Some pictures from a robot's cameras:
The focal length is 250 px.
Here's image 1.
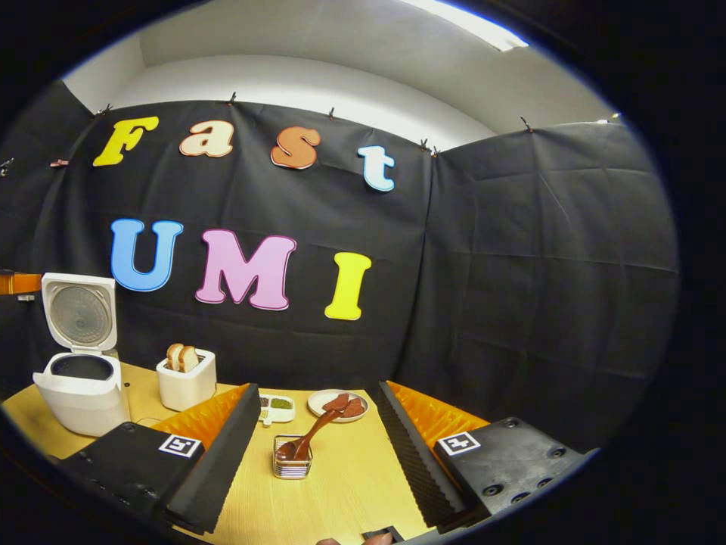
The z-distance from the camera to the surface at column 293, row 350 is 0.889 meters.
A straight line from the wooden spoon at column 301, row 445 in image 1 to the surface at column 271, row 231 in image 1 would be 0.815 meters long.
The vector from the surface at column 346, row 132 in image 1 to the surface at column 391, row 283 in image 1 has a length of 0.899 meters.
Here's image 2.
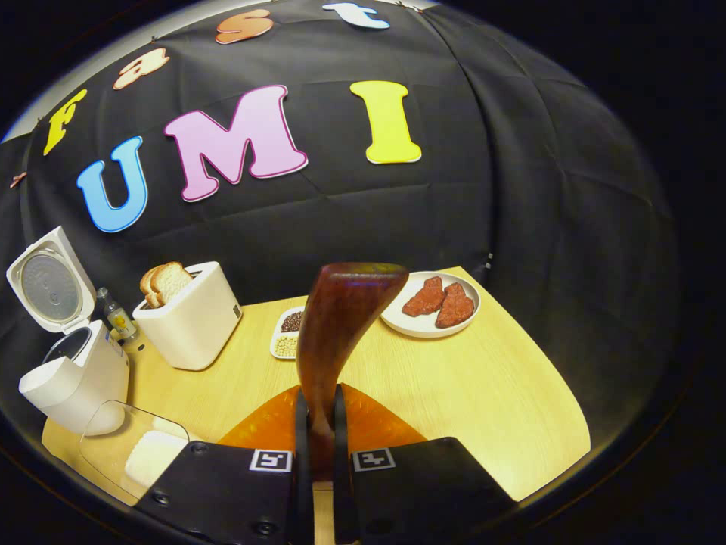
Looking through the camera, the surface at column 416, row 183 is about 0.620 meters away.
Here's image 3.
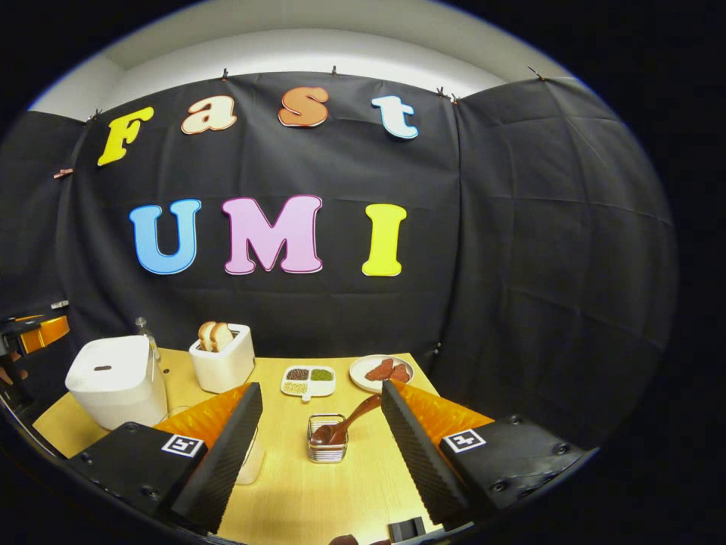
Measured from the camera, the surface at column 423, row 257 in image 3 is 0.991 meters away.
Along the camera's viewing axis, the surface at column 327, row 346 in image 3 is 0.929 meters out.
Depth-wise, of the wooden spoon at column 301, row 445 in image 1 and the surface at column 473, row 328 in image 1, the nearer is the wooden spoon at column 301, row 445 in image 1.
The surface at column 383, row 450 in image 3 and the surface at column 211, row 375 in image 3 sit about 0.484 meters from each other.
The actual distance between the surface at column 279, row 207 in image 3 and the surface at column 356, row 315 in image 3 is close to 0.550 meters.
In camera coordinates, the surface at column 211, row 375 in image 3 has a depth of 0.493 meters.
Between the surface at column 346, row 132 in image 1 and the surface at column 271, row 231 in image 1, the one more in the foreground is the surface at column 271, row 231 in image 1.
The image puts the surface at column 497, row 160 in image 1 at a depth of 0.933 meters.
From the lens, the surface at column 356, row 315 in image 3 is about 0.942 meters away.
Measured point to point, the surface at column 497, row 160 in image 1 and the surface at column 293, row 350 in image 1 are 1.356 meters apart.
